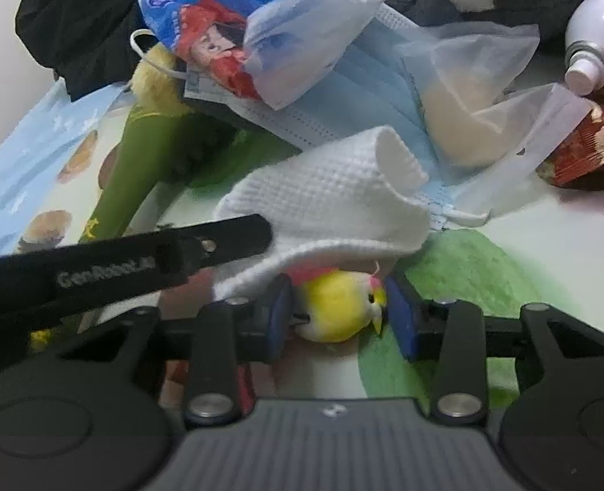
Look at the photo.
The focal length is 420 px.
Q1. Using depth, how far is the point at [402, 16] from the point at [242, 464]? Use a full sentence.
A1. The actual distance between the point at [402, 16] and the point at [242, 464] is close to 220 millimeters.

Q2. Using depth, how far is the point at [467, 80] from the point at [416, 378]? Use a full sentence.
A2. The actual distance between the point at [467, 80] and the point at [416, 378] is close to 136 millimeters.

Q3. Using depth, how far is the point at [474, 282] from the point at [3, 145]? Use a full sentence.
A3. The actual distance between the point at [474, 282] and the point at [3, 145] is close to 908 millimeters.

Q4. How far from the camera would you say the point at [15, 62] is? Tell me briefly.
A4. The depth at the point at [15, 62] is 1113 millimeters.

